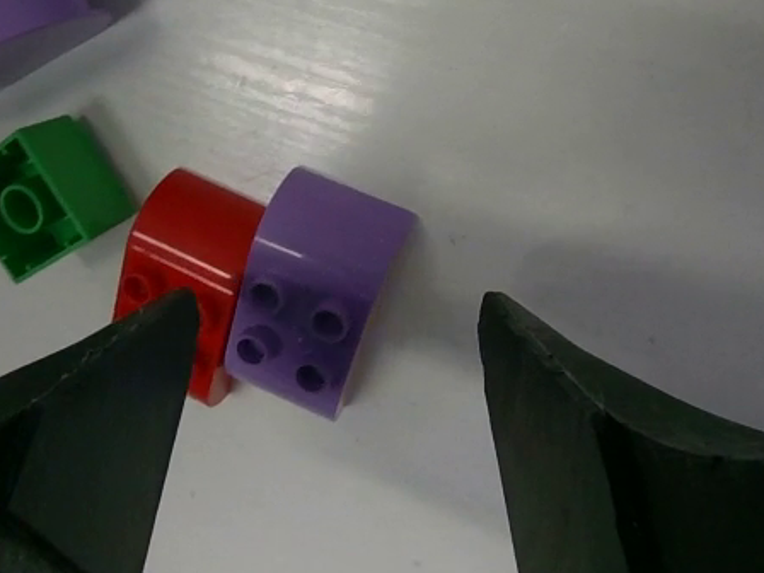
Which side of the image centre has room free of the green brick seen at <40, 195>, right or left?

Right

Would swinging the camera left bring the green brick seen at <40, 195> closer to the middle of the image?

Yes

